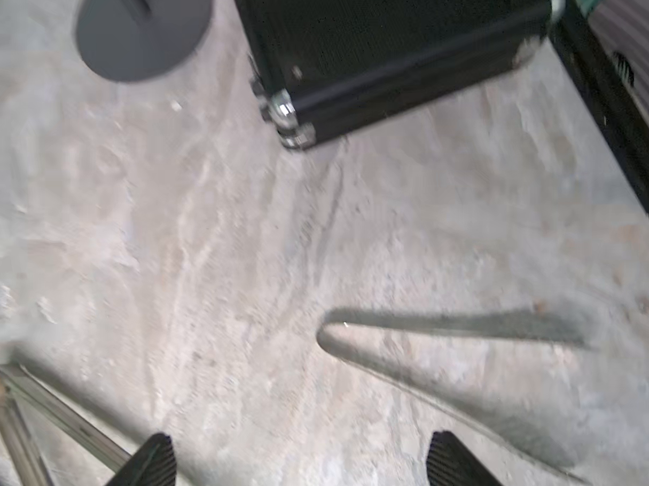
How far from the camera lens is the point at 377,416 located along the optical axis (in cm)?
25.7

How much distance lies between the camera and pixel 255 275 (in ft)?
0.93

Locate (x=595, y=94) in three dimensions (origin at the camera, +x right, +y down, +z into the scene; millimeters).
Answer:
(222, -115, 320)

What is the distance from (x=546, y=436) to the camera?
0.25m

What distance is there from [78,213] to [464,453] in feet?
1.11

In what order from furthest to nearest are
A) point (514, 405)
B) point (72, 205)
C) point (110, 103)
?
point (110, 103)
point (72, 205)
point (514, 405)

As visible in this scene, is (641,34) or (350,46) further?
(641,34)

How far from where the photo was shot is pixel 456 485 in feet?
0.27

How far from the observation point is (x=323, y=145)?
310 mm

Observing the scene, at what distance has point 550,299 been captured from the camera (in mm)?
276

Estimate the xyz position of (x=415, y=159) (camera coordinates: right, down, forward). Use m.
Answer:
(0.073, -0.064, 0.305)

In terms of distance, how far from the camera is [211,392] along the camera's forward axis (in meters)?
0.26

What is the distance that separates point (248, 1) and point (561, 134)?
26.8 centimetres

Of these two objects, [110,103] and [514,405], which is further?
[110,103]

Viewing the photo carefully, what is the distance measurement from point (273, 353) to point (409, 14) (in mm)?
254

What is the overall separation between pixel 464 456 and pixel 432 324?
19.4 centimetres

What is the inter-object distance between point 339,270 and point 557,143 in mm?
199

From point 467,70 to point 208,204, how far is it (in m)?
0.23

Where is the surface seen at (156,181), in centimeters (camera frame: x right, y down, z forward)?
(-14.9, -5.1, 30.7)

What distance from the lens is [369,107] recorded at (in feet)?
0.95

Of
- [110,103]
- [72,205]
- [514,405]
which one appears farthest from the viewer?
[110,103]

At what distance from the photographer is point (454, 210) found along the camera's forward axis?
11.55 inches

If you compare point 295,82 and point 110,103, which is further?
point 110,103
